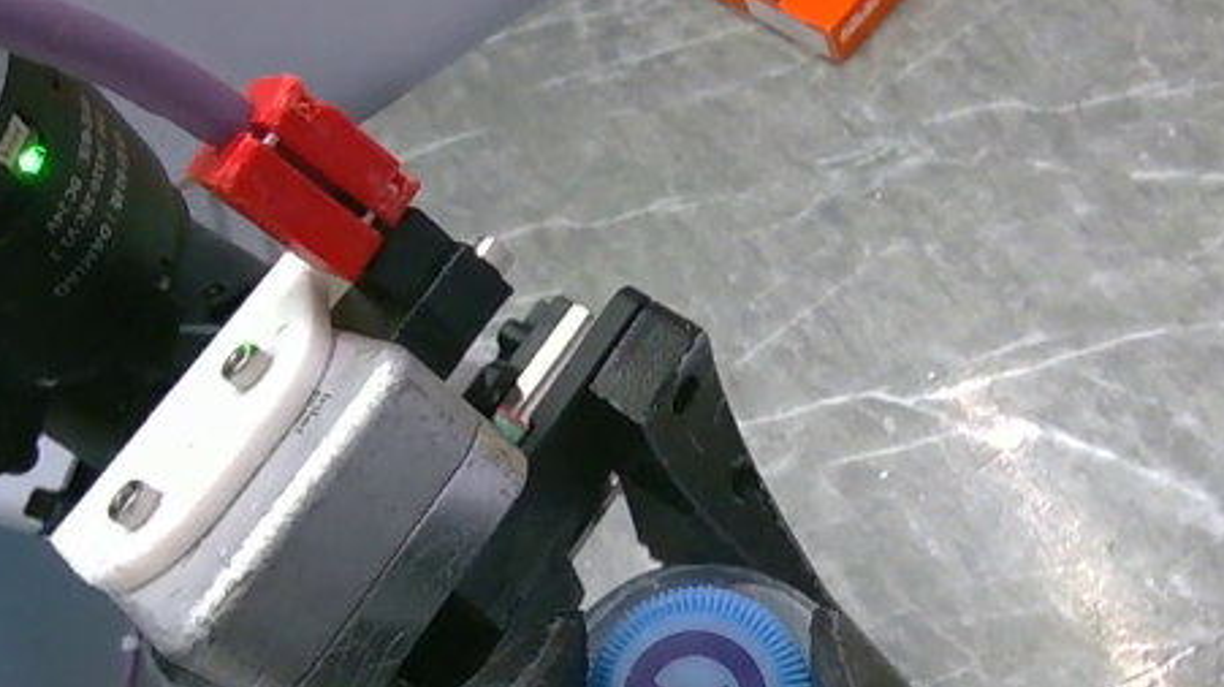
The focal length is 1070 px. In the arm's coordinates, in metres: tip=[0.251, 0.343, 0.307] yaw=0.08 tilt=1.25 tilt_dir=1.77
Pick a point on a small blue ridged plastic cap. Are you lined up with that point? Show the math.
Small blue ridged plastic cap: pixel (704, 636)
Spot straight below the gripper: (696, 639)
Gap right in the image ≈ 0.005 m
Gap up in the image ≈ -0.001 m
Image right, in the arm's axes = (cos(yaw), sin(yaw)) = (cos(0.08), sin(0.08)) = (0.997, 0.080)
Image up, in the arm's axes = (-sin(yaw), cos(yaw)) = (-0.080, 0.997)
Move = gap right × image right + gap up × image up = 0.005 × (0.997, 0.080) + (-0.001) × (-0.080, 0.997) = (0.005, -0.001) m
Target = tip + move = (0.251, 0.343) + (0.005, -0.001) = (0.256, 0.342) m
Distance to move = √(0.005² + (-0.001)²) = 0.005 m
Lined up (within 0.02 m)? 0.005 < 0.02, so yes
